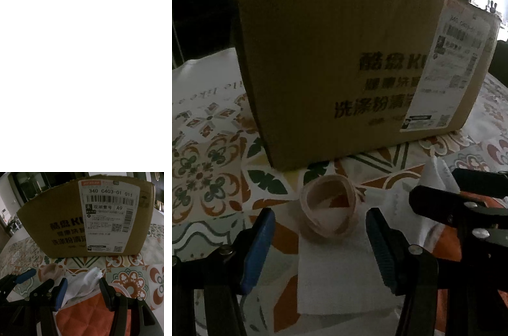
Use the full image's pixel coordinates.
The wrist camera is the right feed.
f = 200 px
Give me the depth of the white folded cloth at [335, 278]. 11.8 centimetres
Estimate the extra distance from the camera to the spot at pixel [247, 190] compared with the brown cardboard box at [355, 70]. 4.3 centimetres
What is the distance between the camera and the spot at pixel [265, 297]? 10.6 centimetres
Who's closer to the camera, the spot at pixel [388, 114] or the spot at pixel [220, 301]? The spot at pixel [220, 301]
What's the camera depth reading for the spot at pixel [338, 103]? 12.9 centimetres
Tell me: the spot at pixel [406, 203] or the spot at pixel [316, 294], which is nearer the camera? The spot at pixel [316, 294]
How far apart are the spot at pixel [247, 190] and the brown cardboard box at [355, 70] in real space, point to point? 12.7 centimetres
